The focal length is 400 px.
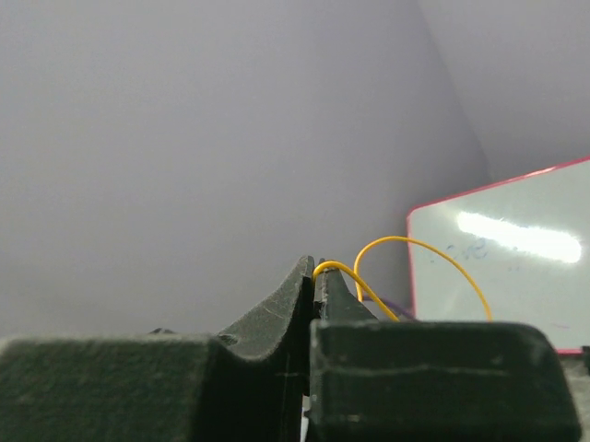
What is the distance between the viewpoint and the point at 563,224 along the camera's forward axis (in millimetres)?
600

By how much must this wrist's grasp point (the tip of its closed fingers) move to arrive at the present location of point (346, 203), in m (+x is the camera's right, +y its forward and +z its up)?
(0.099, 0.679, 0.053)

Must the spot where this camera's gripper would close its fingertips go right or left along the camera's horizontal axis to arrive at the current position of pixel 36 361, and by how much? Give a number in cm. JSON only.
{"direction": "left", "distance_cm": 3.1}

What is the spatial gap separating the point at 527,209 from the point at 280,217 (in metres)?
0.45

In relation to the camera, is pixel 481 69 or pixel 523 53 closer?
pixel 523 53

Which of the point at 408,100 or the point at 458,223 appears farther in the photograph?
the point at 408,100

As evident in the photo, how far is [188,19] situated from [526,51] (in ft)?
1.90

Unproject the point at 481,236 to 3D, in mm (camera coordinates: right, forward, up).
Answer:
(343, 703, -28)

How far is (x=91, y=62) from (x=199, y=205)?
0.28m

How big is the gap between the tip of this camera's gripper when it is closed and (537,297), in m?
0.61

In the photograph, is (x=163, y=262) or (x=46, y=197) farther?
(x=163, y=262)

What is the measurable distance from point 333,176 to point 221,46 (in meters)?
0.31

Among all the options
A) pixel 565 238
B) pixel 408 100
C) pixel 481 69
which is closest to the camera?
pixel 565 238

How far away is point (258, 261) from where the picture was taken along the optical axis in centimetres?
79.3

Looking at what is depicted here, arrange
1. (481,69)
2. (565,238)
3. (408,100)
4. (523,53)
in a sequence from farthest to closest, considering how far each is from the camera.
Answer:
1. (408,100)
2. (481,69)
3. (523,53)
4. (565,238)

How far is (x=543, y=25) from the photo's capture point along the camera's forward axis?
1.948ft

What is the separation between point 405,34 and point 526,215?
17.35 inches

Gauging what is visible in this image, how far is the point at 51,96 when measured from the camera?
651 mm

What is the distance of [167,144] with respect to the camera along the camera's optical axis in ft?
2.33

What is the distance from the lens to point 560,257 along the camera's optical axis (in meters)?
0.59

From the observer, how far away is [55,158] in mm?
667

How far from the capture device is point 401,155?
2.780 ft

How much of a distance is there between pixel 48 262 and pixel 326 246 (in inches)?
19.21

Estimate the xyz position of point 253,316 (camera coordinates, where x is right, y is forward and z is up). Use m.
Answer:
(-0.009, 0.094, -0.022)

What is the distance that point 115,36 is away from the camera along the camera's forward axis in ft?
2.17

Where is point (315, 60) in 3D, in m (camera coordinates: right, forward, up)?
(0.041, 0.759, 0.306)

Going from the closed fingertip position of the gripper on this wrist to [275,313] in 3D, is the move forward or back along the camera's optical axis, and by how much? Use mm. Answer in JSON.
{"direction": "back", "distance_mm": 55}
